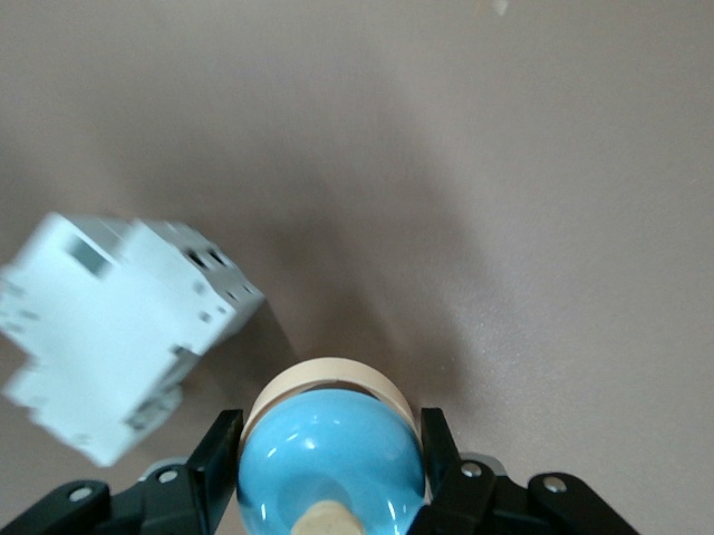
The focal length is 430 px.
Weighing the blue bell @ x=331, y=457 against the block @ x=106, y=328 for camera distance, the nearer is the blue bell.
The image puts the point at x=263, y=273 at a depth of 17 cm.
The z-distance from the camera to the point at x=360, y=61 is 17 cm.
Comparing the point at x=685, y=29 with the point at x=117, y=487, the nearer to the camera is the point at x=685, y=29.
